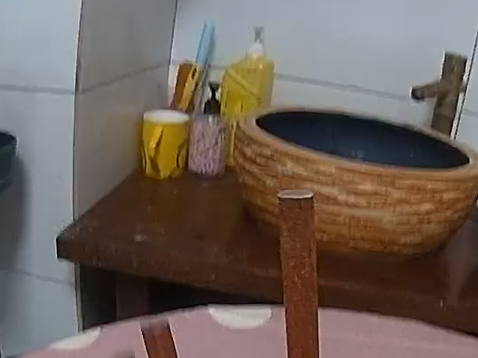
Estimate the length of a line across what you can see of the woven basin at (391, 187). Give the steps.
True size ~ 34.2 cm
Edge pixels: (235, 164), (474, 204)
Size in pixels = sqrt((474 - 235)**2 + (204 - 164)**2) = 242 px
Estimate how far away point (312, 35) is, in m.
0.99
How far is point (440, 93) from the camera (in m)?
0.92
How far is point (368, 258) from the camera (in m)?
0.74
